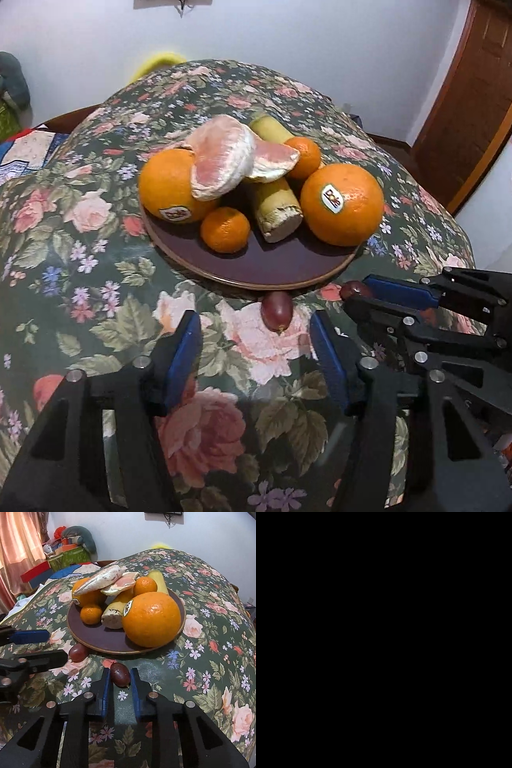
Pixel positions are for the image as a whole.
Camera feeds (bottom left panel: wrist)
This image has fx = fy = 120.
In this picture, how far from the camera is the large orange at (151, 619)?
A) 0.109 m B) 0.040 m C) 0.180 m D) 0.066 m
A)
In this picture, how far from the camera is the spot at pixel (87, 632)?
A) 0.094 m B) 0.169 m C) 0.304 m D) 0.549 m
B)
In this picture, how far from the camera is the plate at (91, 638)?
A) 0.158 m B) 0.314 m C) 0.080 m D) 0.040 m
A)
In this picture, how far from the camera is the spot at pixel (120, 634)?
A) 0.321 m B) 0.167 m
B)
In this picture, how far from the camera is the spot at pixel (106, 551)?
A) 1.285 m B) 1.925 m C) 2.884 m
A)
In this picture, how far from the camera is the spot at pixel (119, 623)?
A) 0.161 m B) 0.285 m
A)
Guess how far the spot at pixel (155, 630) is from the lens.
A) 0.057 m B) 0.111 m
B)
